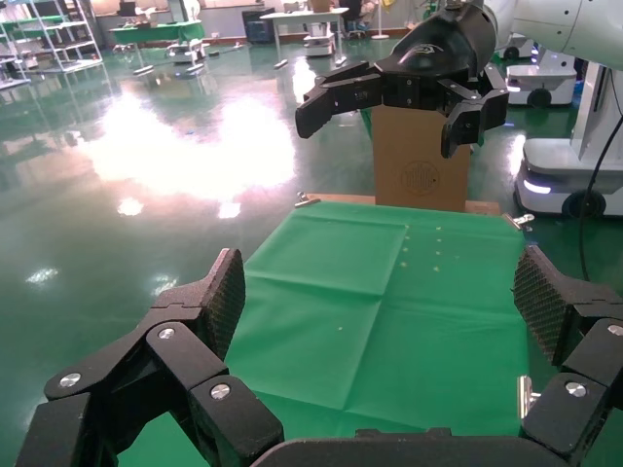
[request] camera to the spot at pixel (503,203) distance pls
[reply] Approximately 8 feet.
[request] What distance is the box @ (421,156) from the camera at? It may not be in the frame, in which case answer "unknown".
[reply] Maybe 5 feet.
